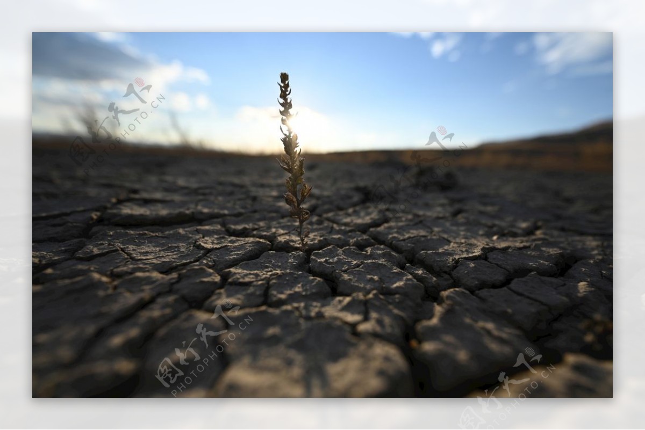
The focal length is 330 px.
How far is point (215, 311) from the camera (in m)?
0.233
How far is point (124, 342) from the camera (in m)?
0.210
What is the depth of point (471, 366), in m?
0.208
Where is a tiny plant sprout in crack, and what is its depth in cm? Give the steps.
Location: (293, 164)
Edge pixels: (281, 73), (303, 251)
Apparent size = √((303 − 281)² + (251 − 73)²) = 179 px
Physical size ≈ 15.0 cm
Depth = focal length × physical size / apparent size = 330 × 15.0 / 179 = 27.7 cm
